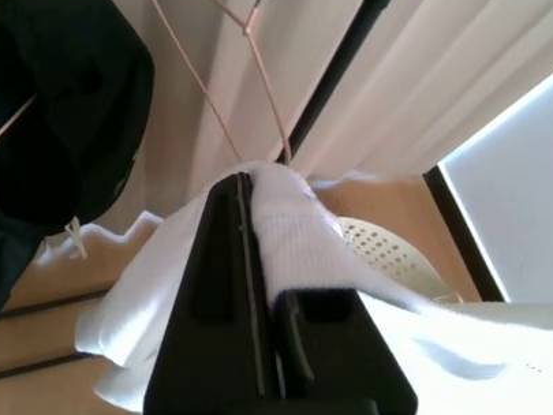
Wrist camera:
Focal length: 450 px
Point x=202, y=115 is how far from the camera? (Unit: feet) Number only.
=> 3.1
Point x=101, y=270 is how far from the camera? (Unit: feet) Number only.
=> 4.4
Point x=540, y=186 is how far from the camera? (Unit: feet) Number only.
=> 4.7
